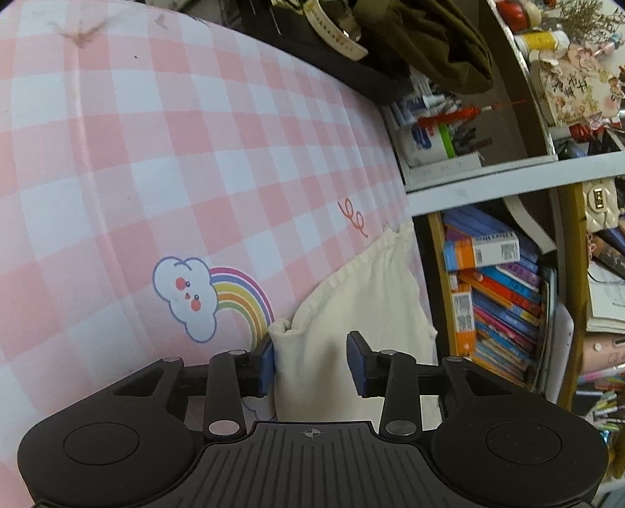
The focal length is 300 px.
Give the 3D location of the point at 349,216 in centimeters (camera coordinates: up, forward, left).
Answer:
(3.5, 27.9, -3.4)

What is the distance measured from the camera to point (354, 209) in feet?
0.965

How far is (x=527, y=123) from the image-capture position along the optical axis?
48.4cm

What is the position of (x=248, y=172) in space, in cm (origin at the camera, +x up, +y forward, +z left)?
(4.8, 17.1, 3.7)

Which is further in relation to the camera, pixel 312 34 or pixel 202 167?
pixel 312 34

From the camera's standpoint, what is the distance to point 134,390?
7.3cm

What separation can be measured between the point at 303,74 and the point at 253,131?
0.124m

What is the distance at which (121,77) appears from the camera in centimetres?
10.3

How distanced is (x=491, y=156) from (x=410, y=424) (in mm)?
702

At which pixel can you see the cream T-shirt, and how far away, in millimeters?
(353,294), 230 millimeters

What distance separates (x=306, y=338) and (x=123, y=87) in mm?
162

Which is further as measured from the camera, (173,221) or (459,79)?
(459,79)

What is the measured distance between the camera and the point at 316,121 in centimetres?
25.9

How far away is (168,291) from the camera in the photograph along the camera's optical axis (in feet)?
0.379

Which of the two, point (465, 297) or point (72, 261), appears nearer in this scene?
point (72, 261)

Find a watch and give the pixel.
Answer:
(336, 20)

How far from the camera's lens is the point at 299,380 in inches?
5.87

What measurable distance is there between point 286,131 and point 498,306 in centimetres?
56.0

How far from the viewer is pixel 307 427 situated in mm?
59
